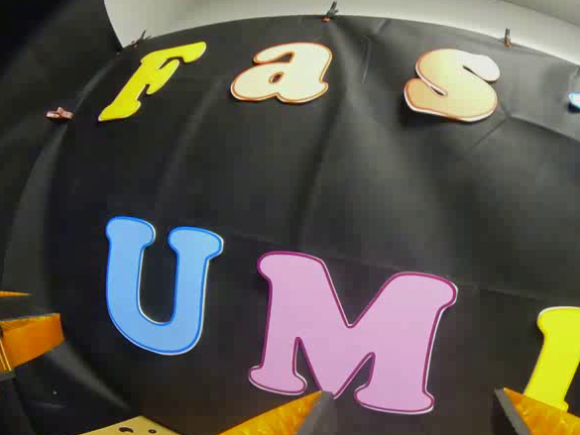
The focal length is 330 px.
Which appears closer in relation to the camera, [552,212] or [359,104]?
[552,212]

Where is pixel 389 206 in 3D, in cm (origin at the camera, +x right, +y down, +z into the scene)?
(18.4, -2.5, 57.4)

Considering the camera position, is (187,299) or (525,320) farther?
(187,299)

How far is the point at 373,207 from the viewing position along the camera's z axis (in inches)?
22.92

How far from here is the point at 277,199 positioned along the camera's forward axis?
2.116 feet

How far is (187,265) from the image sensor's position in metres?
0.650

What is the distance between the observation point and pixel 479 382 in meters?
0.442

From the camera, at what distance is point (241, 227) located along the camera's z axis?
2.151 feet

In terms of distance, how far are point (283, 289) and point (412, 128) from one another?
44.7cm

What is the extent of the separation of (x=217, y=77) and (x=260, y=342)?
720 mm

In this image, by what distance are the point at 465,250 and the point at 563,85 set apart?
593mm

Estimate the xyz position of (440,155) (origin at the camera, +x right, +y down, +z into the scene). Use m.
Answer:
(0.286, -0.148, 0.567)

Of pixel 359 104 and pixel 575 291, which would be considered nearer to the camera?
pixel 575 291

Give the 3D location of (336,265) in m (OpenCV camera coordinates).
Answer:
(0.085, 0.100, 0.578)

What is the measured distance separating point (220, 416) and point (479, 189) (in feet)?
2.636

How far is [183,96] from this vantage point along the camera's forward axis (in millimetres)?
757

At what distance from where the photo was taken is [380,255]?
559mm

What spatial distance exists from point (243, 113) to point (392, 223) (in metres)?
0.450

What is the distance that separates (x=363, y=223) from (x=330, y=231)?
6.4 cm

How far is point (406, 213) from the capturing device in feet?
1.843

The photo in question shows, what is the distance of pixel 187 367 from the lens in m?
0.628
